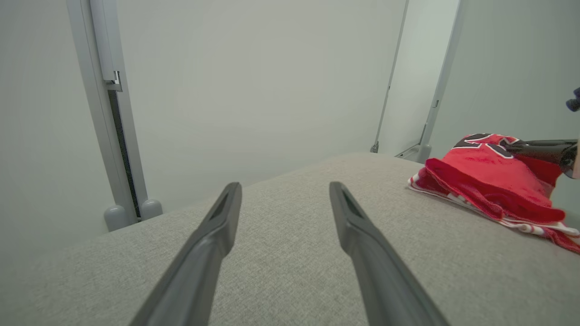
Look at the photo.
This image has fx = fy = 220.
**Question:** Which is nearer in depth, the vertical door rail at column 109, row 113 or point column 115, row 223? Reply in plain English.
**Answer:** That would be the vertical door rail at column 109, row 113.

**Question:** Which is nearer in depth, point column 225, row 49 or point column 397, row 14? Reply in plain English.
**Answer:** That would be point column 225, row 49.

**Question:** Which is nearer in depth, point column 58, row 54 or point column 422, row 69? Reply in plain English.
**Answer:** That would be point column 58, row 54.

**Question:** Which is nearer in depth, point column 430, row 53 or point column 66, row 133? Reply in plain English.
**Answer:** That would be point column 66, row 133.

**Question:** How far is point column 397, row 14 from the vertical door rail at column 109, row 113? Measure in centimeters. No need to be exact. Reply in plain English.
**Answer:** Roughly 102 centimetres.

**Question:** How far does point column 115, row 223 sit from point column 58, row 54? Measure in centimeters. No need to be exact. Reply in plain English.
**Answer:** I get 33 centimetres.

